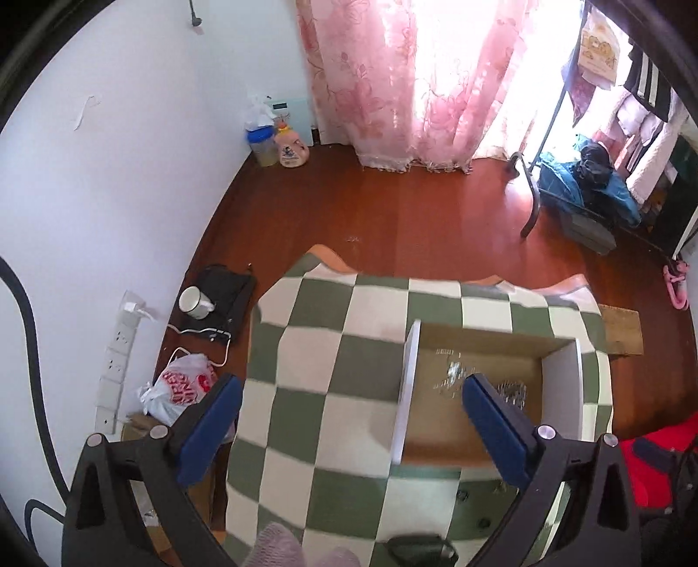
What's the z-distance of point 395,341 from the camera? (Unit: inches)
~12.2in
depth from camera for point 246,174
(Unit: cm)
~113.0cm
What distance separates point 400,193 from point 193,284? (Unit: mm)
~886mm
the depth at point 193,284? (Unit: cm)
~88.1cm
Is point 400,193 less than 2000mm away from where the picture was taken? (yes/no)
yes
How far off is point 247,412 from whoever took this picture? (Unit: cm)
~30.5cm
